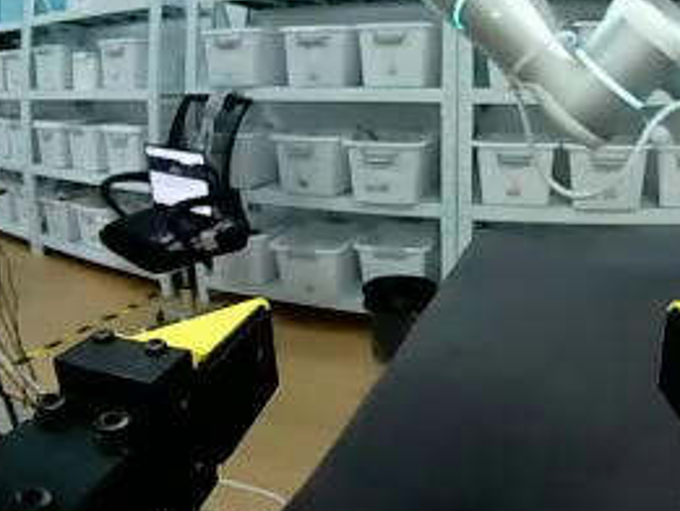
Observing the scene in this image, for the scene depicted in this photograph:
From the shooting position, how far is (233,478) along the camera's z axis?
1374 mm

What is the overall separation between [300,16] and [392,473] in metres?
2.499

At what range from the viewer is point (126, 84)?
2446 mm

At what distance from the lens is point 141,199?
2574mm

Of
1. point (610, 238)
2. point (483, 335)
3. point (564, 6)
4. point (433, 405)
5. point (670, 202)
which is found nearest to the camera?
point (433, 405)

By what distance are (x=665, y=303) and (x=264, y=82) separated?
1.926m

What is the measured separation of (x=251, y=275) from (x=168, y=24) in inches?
48.24

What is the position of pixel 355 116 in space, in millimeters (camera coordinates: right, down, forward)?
(64, -611, 2374)

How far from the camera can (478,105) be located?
1.956 m

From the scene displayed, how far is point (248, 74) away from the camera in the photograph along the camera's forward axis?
209.9 centimetres

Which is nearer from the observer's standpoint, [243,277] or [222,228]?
[222,228]

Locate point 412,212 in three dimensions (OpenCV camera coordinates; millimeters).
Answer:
(264, -156, 1981)

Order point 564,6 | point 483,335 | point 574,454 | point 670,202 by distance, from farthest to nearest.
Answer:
point 564,6
point 670,202
point 483,335
point 574,454

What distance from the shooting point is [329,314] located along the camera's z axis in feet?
7.946

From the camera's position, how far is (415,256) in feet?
6.884

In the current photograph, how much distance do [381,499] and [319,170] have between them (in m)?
1.872

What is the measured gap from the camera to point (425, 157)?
1957mm

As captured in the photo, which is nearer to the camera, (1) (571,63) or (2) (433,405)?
(2) (433,405)

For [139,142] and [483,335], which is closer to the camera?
[483,335]

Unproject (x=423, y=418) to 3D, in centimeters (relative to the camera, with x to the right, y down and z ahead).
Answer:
(4.8, 10.7, 34.4)

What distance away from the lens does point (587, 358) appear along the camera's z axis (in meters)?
0.392

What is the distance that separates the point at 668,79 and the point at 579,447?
458mm

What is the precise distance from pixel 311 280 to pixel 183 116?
81.3cm
